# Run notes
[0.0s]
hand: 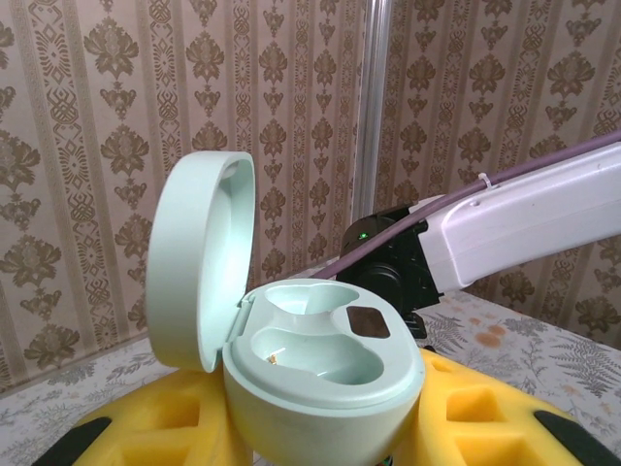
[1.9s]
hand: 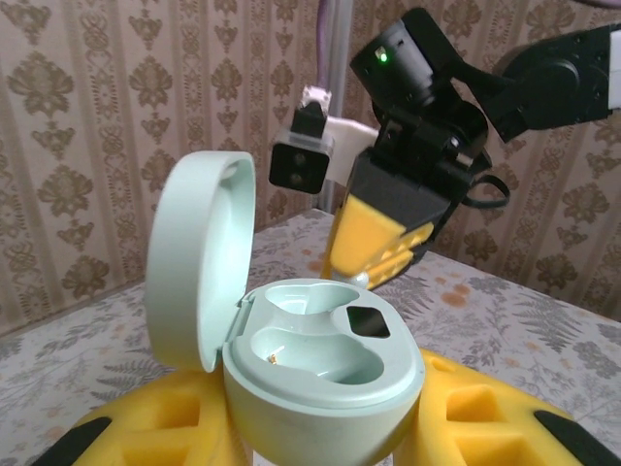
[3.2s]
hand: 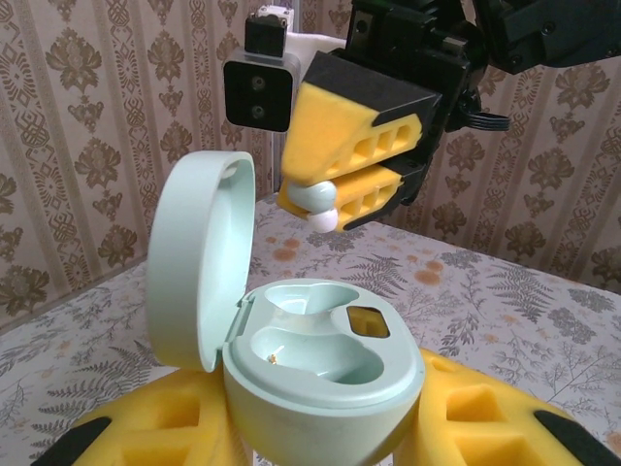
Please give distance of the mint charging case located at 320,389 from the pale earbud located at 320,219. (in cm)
10.0 centimeters
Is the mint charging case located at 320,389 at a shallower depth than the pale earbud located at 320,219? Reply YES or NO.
YES
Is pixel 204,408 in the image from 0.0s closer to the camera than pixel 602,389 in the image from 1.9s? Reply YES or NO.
YES
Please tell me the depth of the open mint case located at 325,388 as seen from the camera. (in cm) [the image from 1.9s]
5.9 centimeters
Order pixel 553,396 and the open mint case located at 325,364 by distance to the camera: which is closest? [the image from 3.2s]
The open mint case located at 325,364
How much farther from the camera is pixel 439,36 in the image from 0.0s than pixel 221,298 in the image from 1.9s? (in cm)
68.1 centimeters
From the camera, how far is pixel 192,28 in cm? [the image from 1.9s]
57.2 centimeters
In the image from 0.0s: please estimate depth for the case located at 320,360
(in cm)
7.5 centimeters
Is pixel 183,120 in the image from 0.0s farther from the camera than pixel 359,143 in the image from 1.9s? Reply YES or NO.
YES
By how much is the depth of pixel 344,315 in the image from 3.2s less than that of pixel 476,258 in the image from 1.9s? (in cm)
70.1 centimeters
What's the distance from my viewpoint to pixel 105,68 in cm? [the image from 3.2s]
50.8 centimeters
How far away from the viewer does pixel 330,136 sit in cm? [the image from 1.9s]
26.2 centimeters
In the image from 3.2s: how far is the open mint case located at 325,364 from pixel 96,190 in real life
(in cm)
57.7 centimeters
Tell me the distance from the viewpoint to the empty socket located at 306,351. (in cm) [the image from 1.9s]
7.6 centimeters
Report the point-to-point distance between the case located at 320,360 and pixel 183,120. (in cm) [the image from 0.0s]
60.4 centimeters
